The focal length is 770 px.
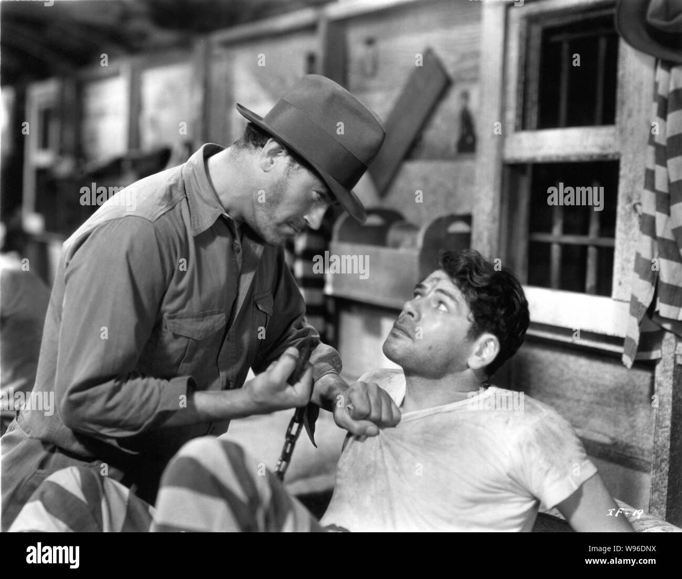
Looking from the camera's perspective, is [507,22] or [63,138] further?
[63,138]

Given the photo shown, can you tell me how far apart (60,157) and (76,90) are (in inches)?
30.5

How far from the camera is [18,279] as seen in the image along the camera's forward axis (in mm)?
3537

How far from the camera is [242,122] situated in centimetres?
580

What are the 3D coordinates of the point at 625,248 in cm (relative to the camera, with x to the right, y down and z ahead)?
(108, -16, 292)

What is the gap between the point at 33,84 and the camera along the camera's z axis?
370 inches

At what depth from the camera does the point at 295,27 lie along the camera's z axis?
5082 mm

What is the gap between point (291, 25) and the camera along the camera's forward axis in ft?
16.6

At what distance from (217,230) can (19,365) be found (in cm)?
181

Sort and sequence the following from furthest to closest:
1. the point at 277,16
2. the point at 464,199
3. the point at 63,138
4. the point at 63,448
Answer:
the point at 63,138, the point at 277,16, the point at 464,199, the point at 63,448

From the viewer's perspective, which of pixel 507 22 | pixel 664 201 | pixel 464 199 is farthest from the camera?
pixel 464 199

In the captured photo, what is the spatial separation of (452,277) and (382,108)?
2.52m

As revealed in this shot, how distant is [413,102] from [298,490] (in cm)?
221

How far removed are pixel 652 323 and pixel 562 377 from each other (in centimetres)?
60

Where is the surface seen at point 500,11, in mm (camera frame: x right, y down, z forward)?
(702, -1226, 3377)

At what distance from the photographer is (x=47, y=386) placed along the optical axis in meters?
2.13

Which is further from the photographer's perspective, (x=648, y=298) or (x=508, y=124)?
(x=508, y=124)

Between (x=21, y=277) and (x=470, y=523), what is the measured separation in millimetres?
2450

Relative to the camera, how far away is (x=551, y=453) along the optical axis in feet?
6.49

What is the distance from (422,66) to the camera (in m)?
4.27

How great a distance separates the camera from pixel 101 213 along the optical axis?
2076 millimetres

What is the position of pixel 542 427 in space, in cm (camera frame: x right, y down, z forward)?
(53, 37, 204)

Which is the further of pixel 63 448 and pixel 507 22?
pixel 507 22
